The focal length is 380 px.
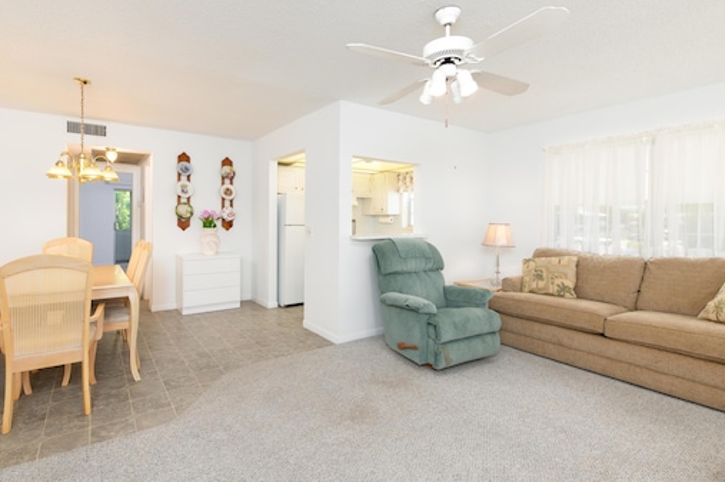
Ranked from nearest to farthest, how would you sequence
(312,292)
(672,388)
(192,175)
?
(672,388) → (312,292) → (192,175)

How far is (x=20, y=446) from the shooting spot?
6.34ft

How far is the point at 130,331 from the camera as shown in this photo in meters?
2.76

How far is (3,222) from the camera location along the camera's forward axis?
3806 millimetres

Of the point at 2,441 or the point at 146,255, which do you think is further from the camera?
the point at 146,255

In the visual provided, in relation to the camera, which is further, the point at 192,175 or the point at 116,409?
the point at 192,175

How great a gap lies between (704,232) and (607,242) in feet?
2.41

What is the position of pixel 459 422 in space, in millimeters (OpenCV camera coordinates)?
(575, 1094, 2399)

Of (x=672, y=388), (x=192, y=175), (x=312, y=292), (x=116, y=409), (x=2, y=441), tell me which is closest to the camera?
(x=2, y=441)

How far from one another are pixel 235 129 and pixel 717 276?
4945mm

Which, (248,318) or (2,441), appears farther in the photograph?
(248,318)

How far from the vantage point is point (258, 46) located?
2483 millimetres

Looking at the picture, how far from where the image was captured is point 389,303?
340 centimetres

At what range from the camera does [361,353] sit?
11.5ft

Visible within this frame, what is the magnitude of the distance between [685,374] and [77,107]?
227 inches

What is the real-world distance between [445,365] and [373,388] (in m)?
0.62

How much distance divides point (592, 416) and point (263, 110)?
3784 millimetres

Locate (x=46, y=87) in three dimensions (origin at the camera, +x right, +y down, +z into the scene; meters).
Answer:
(-2.83, -1.37, 3.14)

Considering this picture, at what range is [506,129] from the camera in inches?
197

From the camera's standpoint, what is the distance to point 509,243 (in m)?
4.58

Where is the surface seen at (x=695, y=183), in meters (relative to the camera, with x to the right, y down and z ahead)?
(2.90, -0.51, 3.59)

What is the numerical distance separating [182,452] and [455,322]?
2.09 m

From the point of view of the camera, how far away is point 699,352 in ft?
8.94
